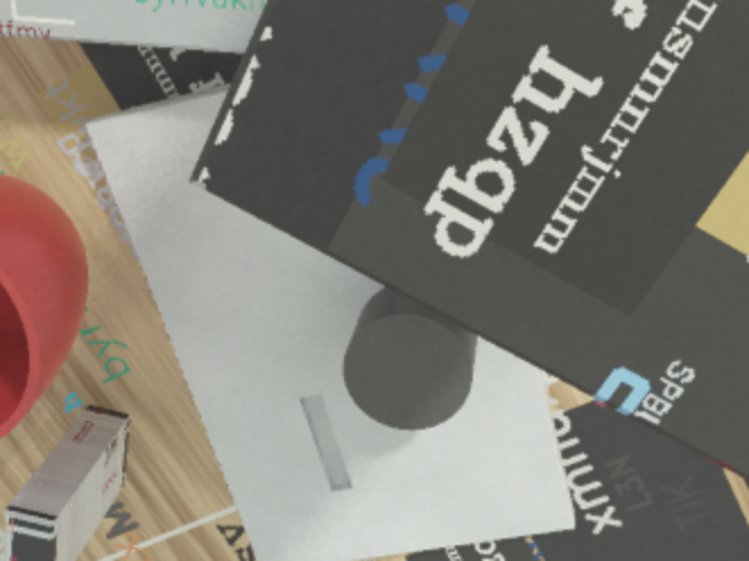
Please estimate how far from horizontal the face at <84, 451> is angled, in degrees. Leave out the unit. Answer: 90
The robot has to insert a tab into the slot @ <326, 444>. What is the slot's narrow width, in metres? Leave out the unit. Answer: 0.006
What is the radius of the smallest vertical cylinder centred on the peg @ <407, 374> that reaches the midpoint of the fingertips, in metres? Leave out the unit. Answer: 0.032
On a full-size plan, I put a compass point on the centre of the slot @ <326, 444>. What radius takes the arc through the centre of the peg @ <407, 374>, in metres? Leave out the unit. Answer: 0.042
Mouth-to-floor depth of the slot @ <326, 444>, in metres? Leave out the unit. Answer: 0.004
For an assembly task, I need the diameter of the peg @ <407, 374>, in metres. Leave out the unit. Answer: 0.032
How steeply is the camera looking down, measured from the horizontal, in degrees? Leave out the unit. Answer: 66
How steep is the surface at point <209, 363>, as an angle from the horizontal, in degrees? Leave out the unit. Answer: 0
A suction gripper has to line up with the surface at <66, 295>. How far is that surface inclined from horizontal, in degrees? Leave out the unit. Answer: 84
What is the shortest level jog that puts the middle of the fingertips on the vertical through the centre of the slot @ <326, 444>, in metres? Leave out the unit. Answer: 0.074
